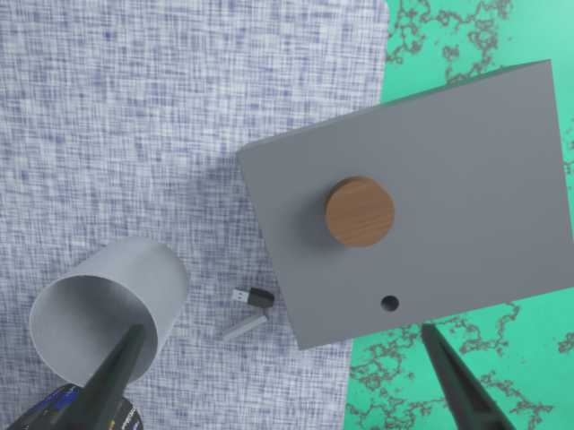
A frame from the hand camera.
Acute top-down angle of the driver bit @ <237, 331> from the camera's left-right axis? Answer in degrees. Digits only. 31
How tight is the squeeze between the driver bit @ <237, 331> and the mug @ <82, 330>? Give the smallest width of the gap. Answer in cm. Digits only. 3.6
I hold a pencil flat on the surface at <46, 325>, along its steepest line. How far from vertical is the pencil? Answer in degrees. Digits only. 1
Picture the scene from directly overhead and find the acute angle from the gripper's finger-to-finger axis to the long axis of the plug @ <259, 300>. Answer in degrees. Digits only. 14
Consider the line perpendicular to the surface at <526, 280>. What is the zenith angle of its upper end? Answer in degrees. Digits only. 0
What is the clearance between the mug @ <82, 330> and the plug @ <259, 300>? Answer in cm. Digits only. 3.4
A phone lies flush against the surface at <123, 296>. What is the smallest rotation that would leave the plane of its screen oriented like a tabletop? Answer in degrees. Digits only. 0
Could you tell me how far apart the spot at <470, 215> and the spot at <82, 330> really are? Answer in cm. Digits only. 27.1
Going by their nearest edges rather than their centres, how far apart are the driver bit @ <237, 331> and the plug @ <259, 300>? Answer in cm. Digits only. 0.4
